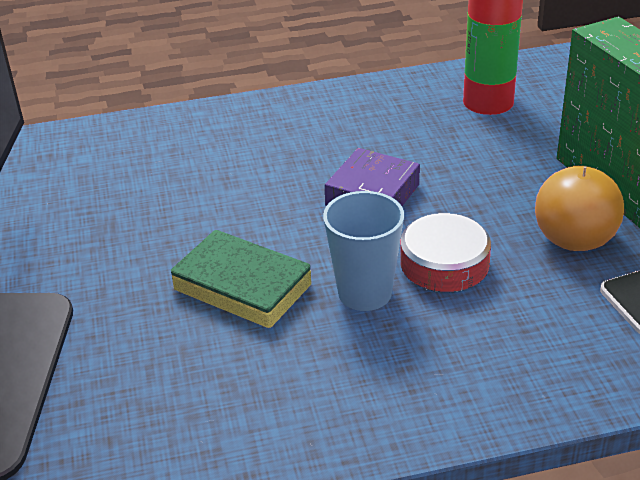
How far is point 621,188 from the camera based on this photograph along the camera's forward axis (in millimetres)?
1033

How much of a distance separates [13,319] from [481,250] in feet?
1.427

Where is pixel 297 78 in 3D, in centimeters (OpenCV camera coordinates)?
(-6.7, -48.1, 306.2)

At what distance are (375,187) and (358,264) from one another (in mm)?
167

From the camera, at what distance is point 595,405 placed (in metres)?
0.845

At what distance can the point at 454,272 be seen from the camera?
94.1 cm

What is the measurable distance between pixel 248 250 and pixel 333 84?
1.197ft

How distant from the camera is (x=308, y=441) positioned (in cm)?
82.8

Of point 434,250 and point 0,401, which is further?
point 434,250

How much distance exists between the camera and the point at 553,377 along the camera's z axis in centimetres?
87.2

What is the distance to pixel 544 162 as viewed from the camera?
1.123 metres

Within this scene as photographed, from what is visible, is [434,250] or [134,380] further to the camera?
[434,250]

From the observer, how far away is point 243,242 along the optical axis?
3.257 feet

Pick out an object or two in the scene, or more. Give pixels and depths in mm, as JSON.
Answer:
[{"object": "box", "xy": [374, 176], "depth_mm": 1066}, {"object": "can", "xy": [445, 253], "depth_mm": 952}]

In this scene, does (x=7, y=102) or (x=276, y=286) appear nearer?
(x=276, y=286)

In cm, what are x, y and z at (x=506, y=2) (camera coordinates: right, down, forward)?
(20.3, -25.8, 111.8)

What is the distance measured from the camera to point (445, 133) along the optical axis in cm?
117.6

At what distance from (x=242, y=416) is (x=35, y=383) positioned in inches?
7.15
